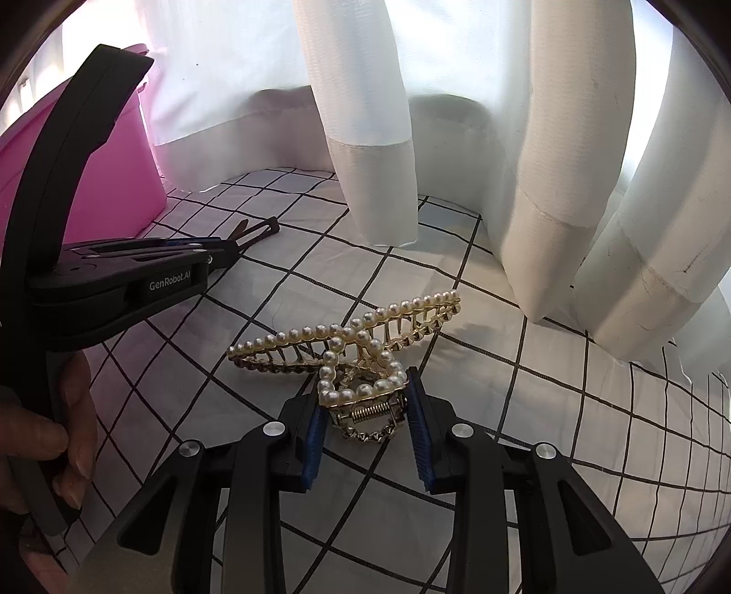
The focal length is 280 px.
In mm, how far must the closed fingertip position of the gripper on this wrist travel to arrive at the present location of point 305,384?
31

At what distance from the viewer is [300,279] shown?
6.54 inches

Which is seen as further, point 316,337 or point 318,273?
point 318,273

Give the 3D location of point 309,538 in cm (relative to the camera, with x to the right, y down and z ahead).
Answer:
(-2.5, 9.5, 8.9)

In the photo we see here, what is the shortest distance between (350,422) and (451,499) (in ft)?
0.190

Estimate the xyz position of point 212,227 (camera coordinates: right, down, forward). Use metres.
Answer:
(-0.131, -0.073, 0.203)

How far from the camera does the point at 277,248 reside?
0.183m

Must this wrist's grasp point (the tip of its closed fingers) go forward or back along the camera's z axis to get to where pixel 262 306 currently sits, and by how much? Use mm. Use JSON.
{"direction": "forward", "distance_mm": 26}

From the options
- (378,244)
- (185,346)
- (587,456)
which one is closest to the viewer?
(587,456)

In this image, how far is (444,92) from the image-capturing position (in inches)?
5.80

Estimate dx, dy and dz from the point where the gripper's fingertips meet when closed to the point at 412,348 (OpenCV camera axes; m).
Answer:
(0.021, -0.019, 0.011)

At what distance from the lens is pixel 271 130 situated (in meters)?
0.228

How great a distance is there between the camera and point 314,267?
0.564ft

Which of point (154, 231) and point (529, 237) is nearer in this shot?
point (529, 237)

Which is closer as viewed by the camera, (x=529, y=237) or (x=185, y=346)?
(x=529, y=237)

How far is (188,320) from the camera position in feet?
0.499

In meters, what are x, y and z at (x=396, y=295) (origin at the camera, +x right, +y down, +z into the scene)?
(0.016, -0.010, 0.158)

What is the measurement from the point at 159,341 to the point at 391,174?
0.566 feet

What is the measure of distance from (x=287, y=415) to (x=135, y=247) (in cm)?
14.9

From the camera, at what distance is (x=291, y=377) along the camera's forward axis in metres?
0.132

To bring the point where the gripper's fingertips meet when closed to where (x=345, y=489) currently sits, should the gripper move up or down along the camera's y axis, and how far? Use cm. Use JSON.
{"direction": "down", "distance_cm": 3.8}

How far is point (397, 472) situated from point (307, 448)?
0.054 metres

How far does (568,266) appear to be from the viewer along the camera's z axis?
11.2 centimetres

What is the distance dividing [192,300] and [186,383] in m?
0.059

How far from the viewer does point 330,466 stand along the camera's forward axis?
4.27 inches

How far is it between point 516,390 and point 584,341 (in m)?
0.065

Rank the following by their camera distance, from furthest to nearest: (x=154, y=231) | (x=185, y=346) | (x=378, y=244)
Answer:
(x=154, y=231) → (x=378, y=244) → (x=185, y=346)
